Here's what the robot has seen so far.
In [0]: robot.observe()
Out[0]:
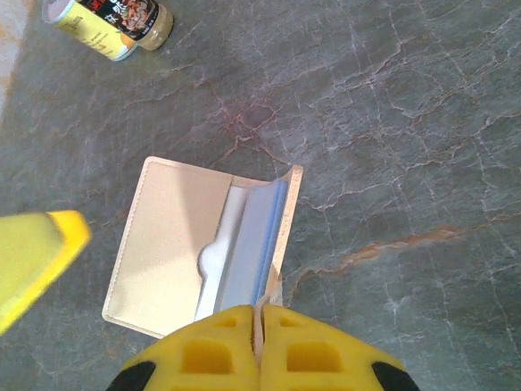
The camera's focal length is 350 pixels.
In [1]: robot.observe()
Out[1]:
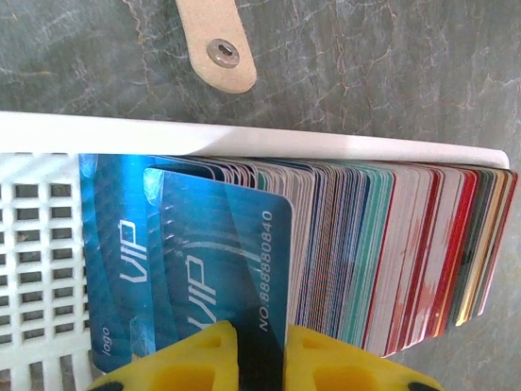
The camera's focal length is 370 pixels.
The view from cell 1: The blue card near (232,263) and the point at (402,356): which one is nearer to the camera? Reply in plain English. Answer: Closer: the blue card near (232,263)
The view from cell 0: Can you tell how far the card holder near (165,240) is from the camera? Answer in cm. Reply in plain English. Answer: Somewhere near 20.9cm.
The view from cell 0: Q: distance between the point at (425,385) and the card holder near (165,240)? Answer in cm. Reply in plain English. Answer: Around 15.0cm, point to point.
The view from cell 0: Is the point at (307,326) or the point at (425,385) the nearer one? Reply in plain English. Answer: It looks like the point at (307,326) is nearer.
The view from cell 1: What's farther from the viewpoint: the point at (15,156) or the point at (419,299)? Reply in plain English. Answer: The point at (419,299).
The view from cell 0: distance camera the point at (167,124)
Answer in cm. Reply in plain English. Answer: Maybe 26.8cm.
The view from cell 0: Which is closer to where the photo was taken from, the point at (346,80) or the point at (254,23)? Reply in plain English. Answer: Closer: the point at (346,80)
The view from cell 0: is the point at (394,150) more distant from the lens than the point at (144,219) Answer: no
